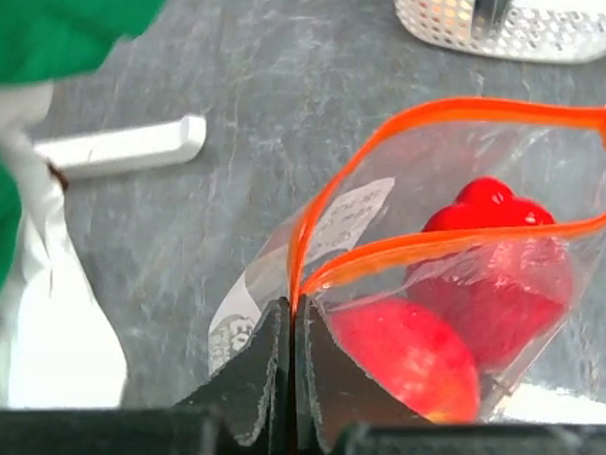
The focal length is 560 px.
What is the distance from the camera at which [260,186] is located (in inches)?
17.90

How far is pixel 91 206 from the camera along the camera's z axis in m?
0.462

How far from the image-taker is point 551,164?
435mm

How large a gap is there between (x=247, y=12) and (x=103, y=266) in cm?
28.6

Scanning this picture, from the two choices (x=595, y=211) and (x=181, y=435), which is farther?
(x=595, y=211)

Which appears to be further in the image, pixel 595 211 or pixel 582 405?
pixel 595 211

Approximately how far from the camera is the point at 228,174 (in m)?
0.462

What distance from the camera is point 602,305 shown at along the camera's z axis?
38.0cm

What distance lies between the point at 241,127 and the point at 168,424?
46.3 centimetres

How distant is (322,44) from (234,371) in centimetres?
46.7

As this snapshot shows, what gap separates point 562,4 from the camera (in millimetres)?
396

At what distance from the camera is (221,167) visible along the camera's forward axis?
0.467 metres

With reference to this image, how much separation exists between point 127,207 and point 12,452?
1.462 ft

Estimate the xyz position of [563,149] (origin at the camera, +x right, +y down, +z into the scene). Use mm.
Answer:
(205, -61, 439)

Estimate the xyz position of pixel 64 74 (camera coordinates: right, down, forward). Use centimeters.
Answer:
(-10.3, -6.6, 24.3)

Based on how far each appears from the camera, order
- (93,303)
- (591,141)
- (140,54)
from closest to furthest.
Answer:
(93,303)
(591,141)
(140,54)

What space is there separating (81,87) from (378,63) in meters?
0.277

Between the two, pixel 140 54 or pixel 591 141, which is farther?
pixel 140 54

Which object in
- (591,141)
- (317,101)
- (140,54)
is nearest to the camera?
(591,141)

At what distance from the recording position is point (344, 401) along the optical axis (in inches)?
3.29

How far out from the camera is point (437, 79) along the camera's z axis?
19.18 inches

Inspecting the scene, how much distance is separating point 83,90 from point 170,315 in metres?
0.250

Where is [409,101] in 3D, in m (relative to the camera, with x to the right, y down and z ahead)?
(0.091, -0.107, 0.479)
